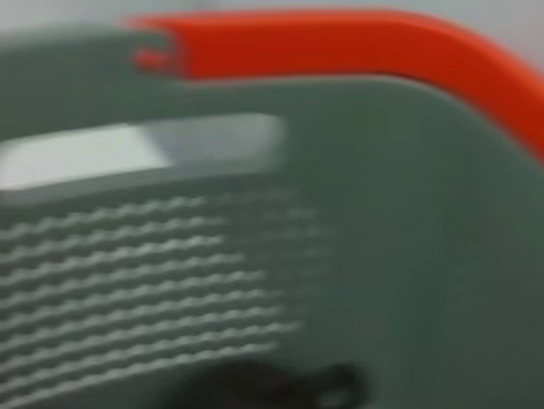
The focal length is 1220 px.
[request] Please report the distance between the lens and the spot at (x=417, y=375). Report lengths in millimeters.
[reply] 532
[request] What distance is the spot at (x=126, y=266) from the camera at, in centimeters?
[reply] 47.1
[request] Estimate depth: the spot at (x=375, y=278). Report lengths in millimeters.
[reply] 522
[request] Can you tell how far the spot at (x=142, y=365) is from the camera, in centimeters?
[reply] 50.8
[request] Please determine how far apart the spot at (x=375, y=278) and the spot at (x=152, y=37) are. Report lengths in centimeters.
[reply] 16.0
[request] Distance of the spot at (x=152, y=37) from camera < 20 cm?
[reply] no
